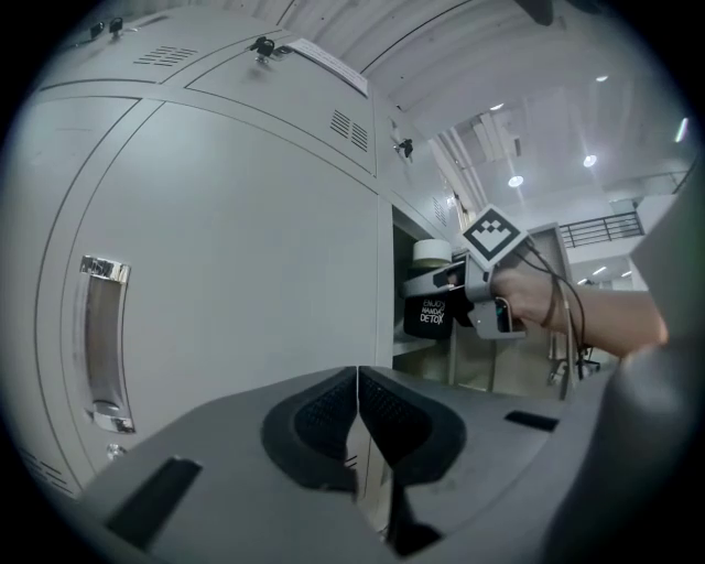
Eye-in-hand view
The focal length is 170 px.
Depth of the point at [451, 370] from the viewer, in centimeters? Roughly is fine.
33
Estimate depth: the point at [380, 248]. [centimeters] Roughly is fine.
19
What's the additional depth of the point at [369, 137] compared with the point at [344, 247], in centimeters? Roughly is fine.
6
Quick sanity check: the point at [399, 137] more than 70cm out from the camera? True or false?
False
Quick one: depth of the point at [263, 204], in centimeters? Roughly is fine.
11
